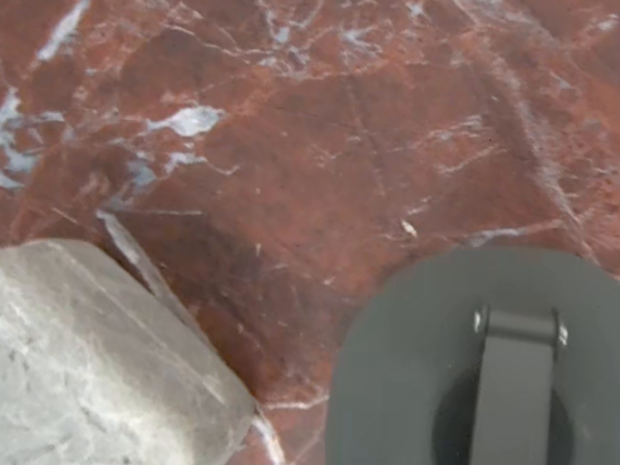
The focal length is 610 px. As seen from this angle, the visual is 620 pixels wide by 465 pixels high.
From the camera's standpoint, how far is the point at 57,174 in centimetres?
18.8

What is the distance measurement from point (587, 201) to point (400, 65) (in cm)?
5.8

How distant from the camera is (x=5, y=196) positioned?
193mm

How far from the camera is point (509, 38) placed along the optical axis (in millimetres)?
146

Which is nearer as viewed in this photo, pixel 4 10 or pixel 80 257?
pixel 80 257

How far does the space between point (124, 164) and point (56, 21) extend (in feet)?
0.137

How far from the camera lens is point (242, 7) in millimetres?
170

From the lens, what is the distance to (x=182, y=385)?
15.1 cm

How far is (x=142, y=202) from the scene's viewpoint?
0.180 metres

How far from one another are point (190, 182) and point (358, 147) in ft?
0.148

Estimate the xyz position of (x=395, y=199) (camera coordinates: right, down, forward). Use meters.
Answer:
(0.023, -0.008, 0.157)

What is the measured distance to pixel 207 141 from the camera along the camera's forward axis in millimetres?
174

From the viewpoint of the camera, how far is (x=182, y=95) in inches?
6.93

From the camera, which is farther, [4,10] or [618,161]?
[4,10]

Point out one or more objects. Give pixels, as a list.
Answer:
- empty dark stand [410, 428]

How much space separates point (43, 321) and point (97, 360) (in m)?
0.013

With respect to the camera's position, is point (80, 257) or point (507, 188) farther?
point (80, 257)

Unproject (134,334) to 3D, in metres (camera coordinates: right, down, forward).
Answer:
(-0.035, 0.020, 0.156)
